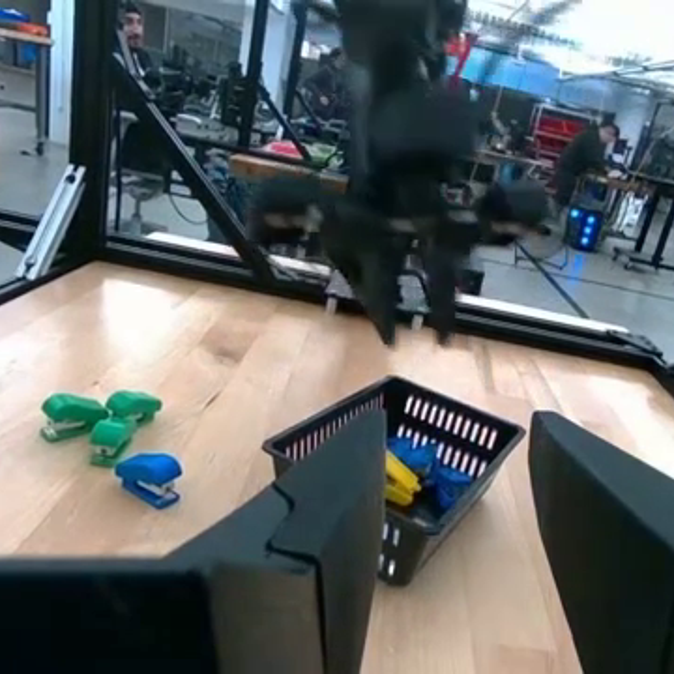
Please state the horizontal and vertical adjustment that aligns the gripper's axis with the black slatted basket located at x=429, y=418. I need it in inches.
Move the gripper 0.2 in right and 6.3 in down.
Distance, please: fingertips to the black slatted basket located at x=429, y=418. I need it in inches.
13.6 in in a straight line.
